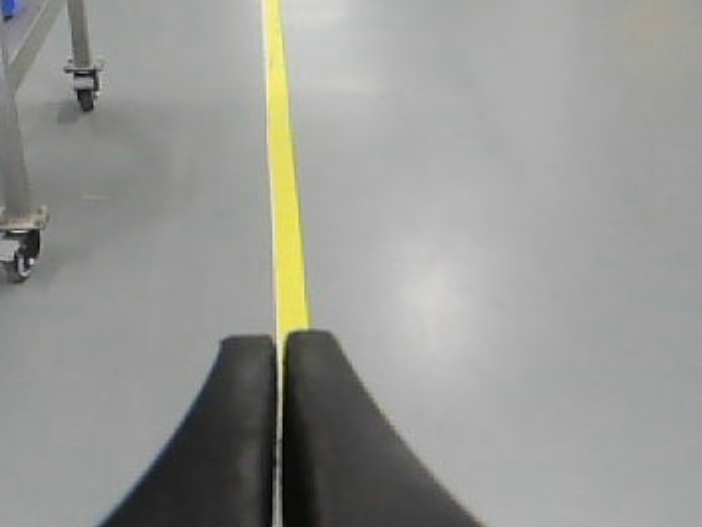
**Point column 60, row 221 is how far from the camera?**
Approx. 190.6 centimetres

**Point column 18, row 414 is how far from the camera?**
Approx. 145.3 centimetres

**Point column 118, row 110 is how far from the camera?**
Approx. 234.7 centimetres

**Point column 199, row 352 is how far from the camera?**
Approx. 158.3 centimetres

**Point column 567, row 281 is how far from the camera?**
Approx. 177.7 centimetres

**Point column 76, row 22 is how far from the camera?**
Approx. 226.0 centimetres

